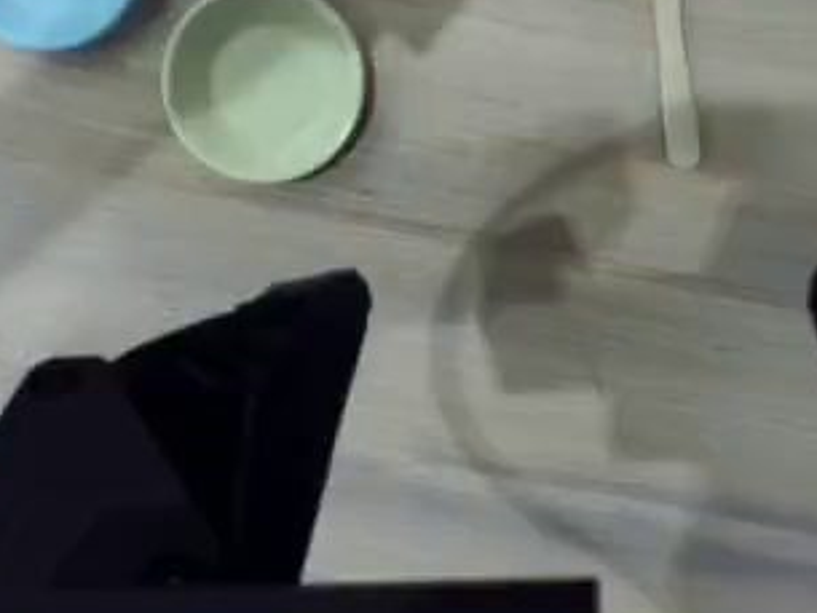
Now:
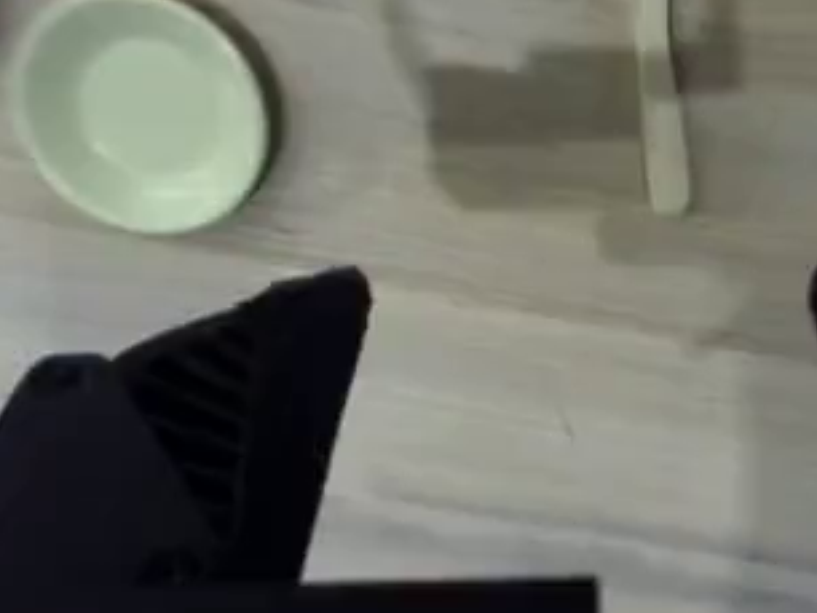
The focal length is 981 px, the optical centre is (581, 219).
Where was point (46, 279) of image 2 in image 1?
[152, 237]
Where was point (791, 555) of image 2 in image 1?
[801, 515]
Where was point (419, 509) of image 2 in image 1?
[456, 471]
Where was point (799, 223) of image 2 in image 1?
[789, 181]
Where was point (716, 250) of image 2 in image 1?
[723, 205]
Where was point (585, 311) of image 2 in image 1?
[613, 263]
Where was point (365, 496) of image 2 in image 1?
[402, 458]
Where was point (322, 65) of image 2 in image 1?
[411, 50]
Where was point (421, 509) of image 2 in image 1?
[458, 471]
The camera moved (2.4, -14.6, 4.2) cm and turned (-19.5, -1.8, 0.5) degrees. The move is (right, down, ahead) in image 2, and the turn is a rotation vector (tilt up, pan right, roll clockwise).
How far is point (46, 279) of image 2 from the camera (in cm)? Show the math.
Match in image 1: (152, 237)
Lens distortion: small
Corrected for the turn = (152, 237) rotated by (19.5, 1.8, -0.5) degrees = (166, -102)
Parallax in y = -102 − 279 = -381 px
Pixels from centre = -102 − 219 = -321 px
Depth = (focal length × move down − pixels from centre × move ahead) ÷ parallax = (981 × (-14.6) − (-321) × 4.2) ÷ (-381) = (-14322.6 − (-1348.2)) ÷ (-381) = -12974.4 ÷ (-381) = 34.1 cm
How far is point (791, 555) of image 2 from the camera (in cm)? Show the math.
Match in image 1: (801, 515)
Lens distortion: small
Corrected for the turn = (801, 515) rotated by (19.5, 1.8, -0.5) degrees = (825, 171)
Parallax in y = 171 − 555 = -384 px
Pixels from centre = 171 − 219 = -48 px
Depth = (focal length × move down − pixels from centre × move ahead) ÷ parallax = (981 × (-14.6) − (-48) × 4.2) ÷ (-384) = (-14322.6 − (-201.6)) ÷ (-384) = -14121 ÷ (-384) = 36.8 cm
